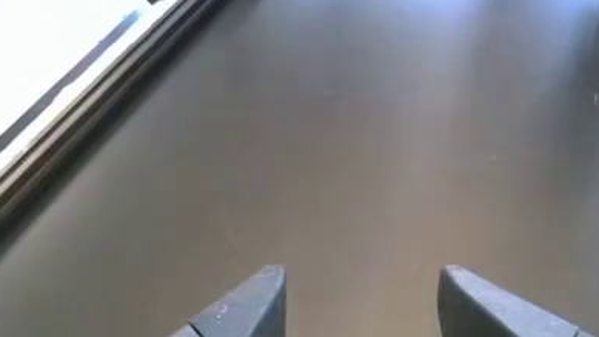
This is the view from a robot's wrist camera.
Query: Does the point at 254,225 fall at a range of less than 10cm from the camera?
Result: No.
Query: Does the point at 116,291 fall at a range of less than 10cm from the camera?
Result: No.
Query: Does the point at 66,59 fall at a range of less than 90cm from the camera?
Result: No.
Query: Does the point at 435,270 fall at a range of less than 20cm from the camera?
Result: No.
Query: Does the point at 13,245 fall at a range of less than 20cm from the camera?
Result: No.
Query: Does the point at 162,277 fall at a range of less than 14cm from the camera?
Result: No.
